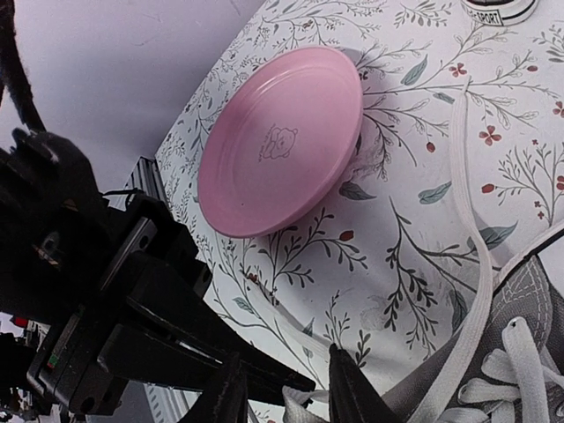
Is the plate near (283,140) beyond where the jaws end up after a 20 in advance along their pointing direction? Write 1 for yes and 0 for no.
0
